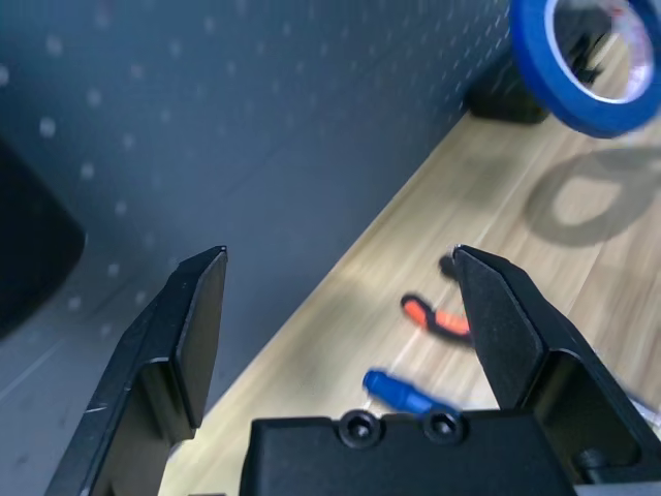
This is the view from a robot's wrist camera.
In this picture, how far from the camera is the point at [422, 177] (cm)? 46.0 cm
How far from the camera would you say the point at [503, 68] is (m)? 0.536 m
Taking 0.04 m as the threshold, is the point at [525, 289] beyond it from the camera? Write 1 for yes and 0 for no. 1
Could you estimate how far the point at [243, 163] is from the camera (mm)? 267 mm
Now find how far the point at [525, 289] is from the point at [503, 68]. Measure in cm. 53.7 cm
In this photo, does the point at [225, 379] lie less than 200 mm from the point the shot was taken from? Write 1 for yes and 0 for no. 0
